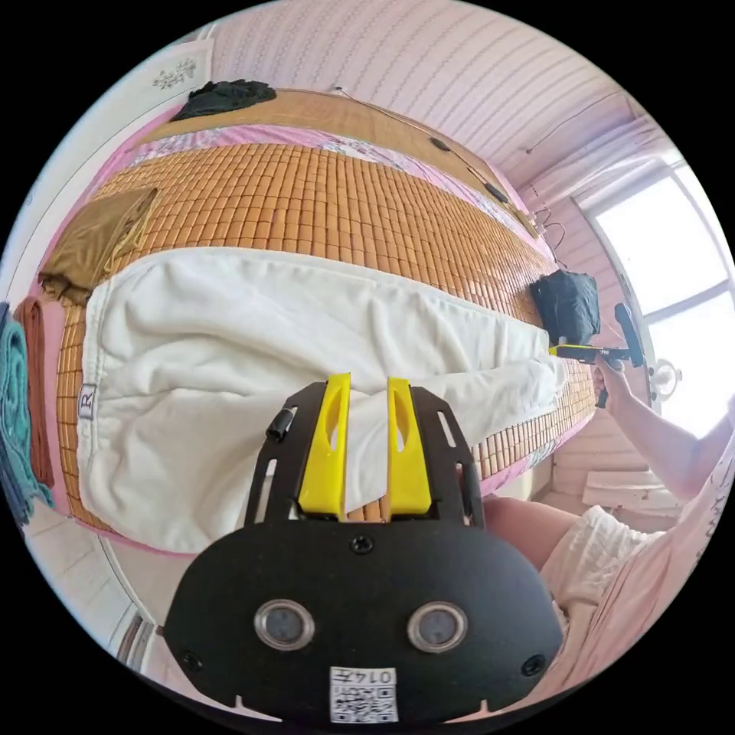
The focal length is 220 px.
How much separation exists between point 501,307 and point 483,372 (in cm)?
23.1

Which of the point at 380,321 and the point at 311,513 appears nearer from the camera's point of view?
the point at 311,513

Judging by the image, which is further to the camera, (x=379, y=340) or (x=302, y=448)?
(x=379, y=340)

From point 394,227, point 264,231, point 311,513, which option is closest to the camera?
point 311,513

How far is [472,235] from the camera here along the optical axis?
51.4cm

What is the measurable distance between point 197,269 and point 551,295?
872 mm

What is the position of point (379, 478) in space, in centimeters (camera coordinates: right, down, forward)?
(1.3, 13.8, 26.9)

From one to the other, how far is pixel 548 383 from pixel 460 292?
36.8 centimetres

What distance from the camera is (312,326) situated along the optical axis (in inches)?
10.52

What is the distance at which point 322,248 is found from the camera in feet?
1.032

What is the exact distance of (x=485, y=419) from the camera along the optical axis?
1.180 ft

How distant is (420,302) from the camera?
0.353 meters

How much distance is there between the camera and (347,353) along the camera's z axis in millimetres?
280

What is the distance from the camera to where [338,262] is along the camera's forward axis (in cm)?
31.4

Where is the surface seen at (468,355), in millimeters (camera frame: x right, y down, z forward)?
(184, -36, 377)

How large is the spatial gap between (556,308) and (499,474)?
1.797 feet

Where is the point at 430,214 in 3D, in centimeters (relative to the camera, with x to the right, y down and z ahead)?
(15.8, -41.4, 45.5)

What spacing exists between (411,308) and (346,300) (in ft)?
0.372

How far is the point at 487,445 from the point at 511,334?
0.279 meters

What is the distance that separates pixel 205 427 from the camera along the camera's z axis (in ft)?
0.601

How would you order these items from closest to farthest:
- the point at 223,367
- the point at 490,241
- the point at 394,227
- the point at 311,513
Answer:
the point at 311,513
the point at 223,367
the point at 394,227
the point at 490,241

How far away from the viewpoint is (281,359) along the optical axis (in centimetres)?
23.7

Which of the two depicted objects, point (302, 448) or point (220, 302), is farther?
point (220, 302)
